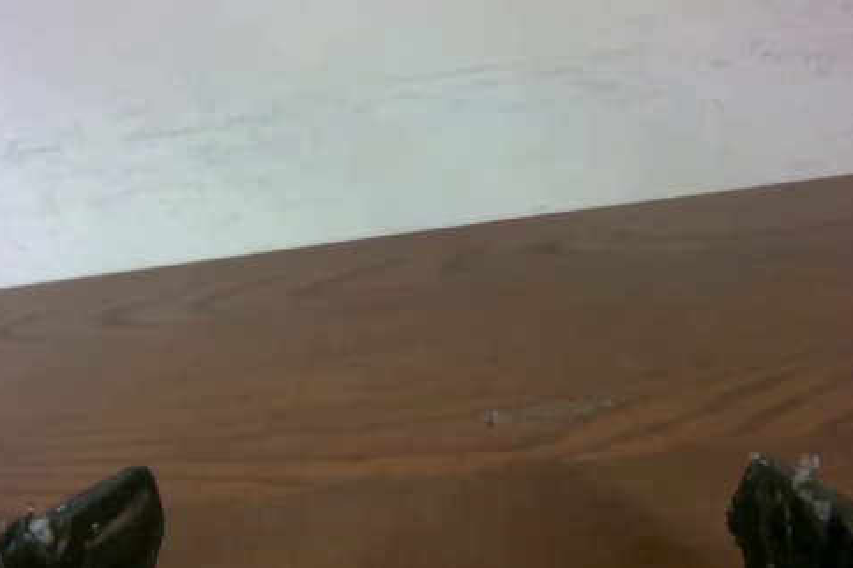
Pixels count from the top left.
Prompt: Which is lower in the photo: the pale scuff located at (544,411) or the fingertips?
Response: the fingertips

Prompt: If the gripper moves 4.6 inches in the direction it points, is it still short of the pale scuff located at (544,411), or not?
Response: yes

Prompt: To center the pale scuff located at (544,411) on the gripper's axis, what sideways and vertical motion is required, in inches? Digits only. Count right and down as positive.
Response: (2.6, 5.1)

